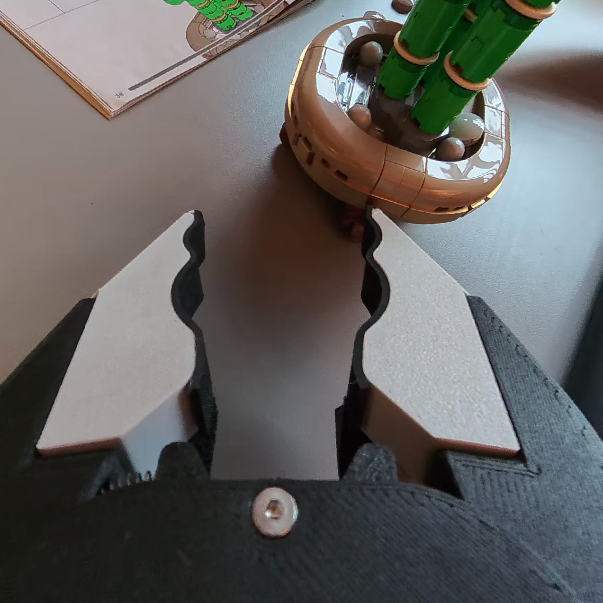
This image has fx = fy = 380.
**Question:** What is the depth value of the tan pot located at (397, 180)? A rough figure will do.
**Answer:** Close to 0.14 m.

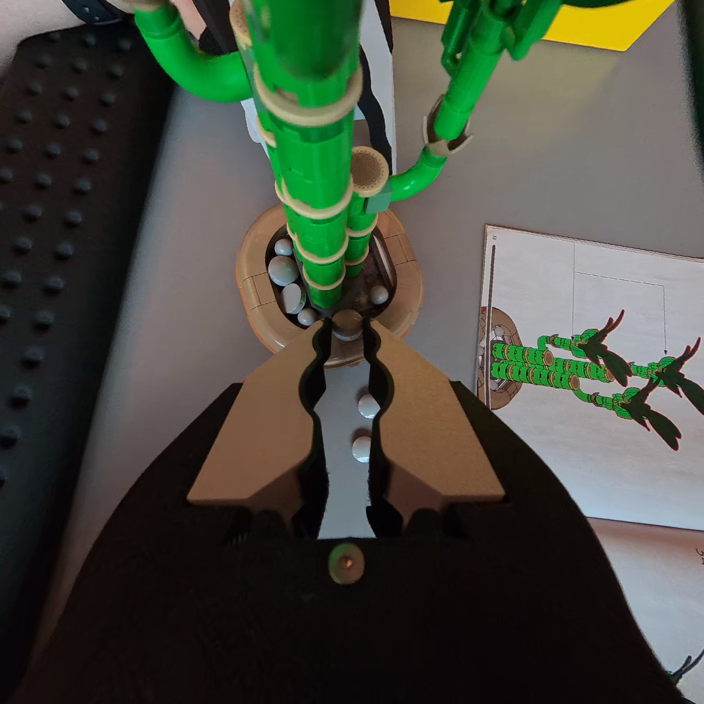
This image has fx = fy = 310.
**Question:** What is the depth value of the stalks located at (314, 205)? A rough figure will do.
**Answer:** Close to 0.07 m.

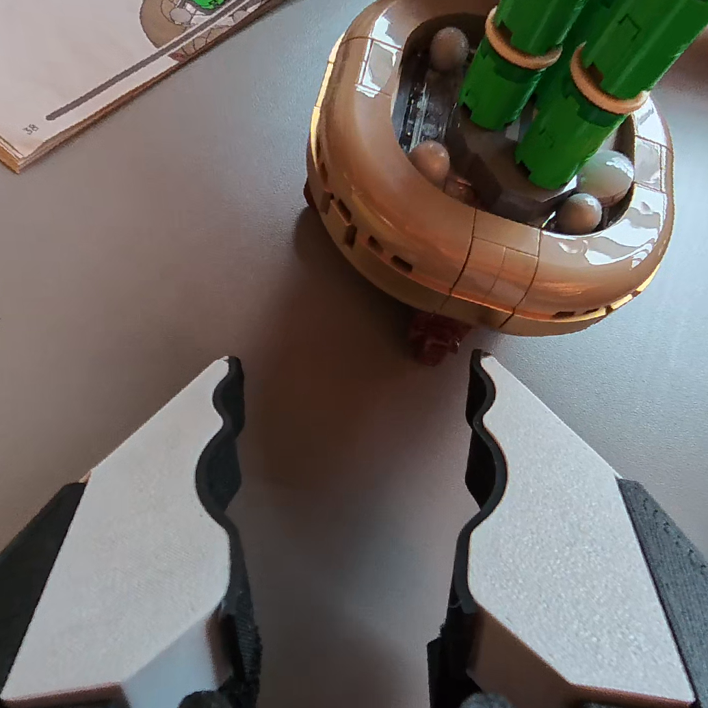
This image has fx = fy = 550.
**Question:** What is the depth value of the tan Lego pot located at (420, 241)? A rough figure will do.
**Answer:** Close to 0.13 m.

